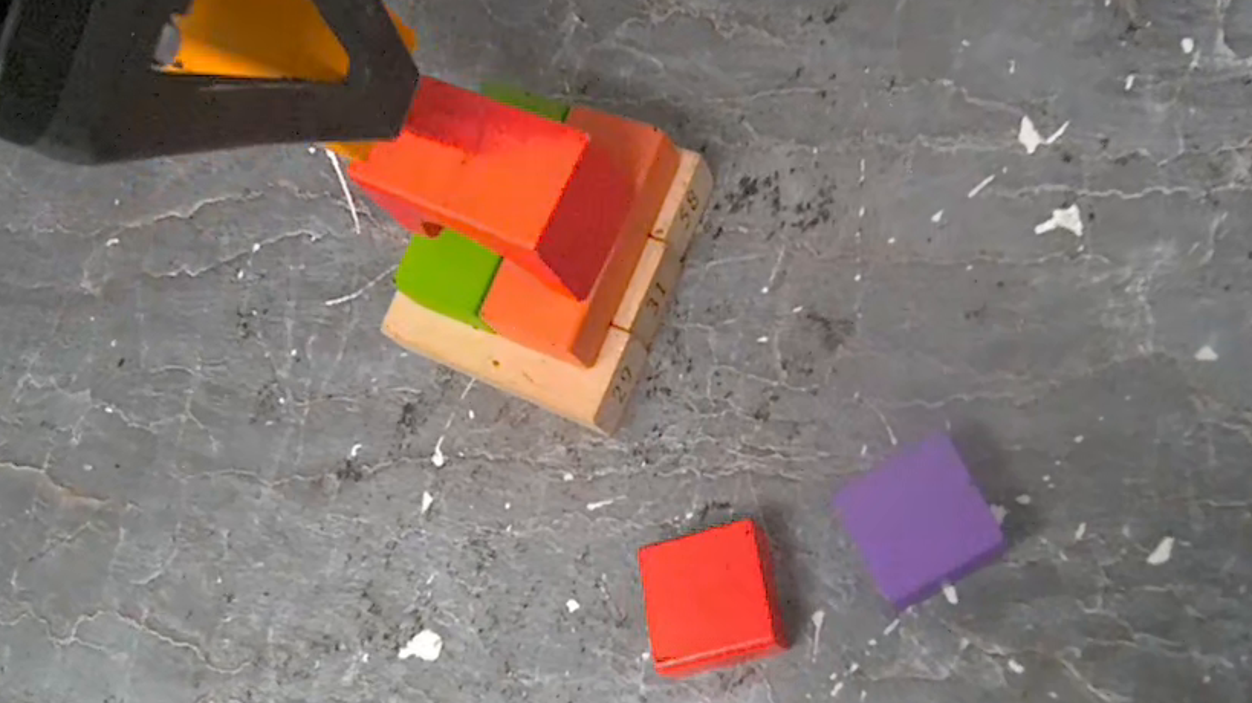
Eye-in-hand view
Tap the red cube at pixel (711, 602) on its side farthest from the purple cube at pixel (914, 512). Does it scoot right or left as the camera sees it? Right
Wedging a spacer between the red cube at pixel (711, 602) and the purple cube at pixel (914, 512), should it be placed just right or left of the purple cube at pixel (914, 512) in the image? Left
